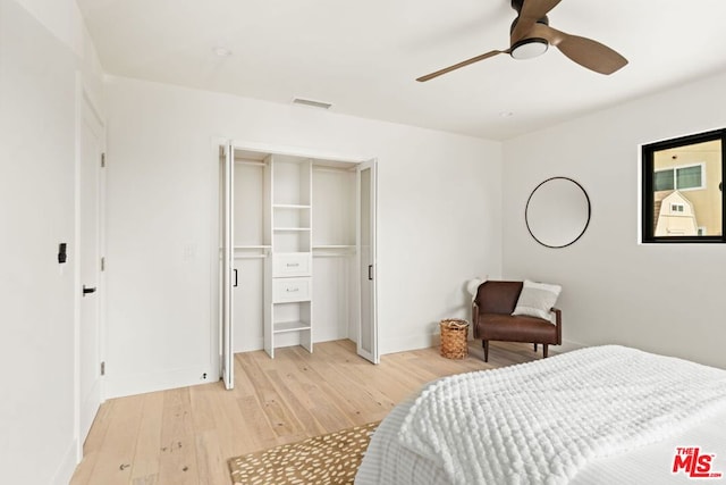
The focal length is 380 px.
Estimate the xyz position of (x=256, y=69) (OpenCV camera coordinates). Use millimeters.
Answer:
(-820, -1332, 2924)

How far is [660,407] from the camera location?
1.34 meters

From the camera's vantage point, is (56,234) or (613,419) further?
(56,234)

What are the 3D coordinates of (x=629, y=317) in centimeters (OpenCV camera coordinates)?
(253, 71, 360)

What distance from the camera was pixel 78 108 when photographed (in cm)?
210

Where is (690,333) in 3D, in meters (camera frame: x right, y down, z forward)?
(2.73, 0.76, 3.16)

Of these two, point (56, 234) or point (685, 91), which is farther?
point (685, 91)

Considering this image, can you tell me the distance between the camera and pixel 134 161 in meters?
3.06

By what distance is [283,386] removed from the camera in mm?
3201

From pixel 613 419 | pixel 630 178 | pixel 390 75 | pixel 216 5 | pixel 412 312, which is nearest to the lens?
pixel 613 419

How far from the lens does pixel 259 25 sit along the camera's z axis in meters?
2.34

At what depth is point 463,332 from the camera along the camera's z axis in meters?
4.03

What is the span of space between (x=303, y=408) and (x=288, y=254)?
1621mm

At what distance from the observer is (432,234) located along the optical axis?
4.55m

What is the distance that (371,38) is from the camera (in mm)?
2463

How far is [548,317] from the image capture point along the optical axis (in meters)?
3.88

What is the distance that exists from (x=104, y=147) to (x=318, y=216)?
7.12 feet

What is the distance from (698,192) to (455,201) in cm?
226

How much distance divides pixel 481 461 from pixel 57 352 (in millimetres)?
1932

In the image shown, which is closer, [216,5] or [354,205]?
[216,5]

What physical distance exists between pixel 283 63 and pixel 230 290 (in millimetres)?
1808

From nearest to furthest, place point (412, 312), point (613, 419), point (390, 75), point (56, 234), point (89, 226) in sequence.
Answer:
1. point (613, 419)
2. point (56, 234)
3. point (89, 226)
4. point (390, 75)
5. point (412, 312)

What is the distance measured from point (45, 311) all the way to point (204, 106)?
2.25 metres
